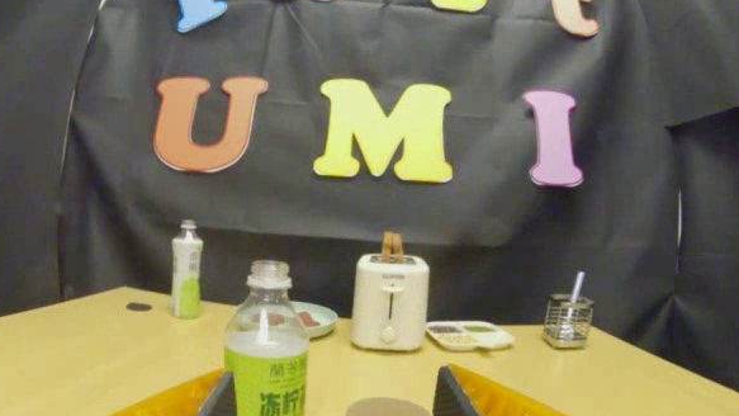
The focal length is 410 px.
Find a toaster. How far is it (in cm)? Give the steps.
Position in the image: (389, 302)
Edges: (354, 289), (427, 295)
Span in pixels = √((427 - 354)² + (295 - 289)²) = 73 px
Actual span ≈ 12.3 cm
Depth = focal length × actual span / span in pixels = 410 × 12.3 / 73 = 69.1 cm
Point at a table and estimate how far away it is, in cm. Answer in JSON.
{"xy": [25, 369], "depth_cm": 35.4}
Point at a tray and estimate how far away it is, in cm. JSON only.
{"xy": [469, 335], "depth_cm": 71.8}
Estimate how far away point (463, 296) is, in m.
0.952
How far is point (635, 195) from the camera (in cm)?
93.5
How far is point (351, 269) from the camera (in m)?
0.969
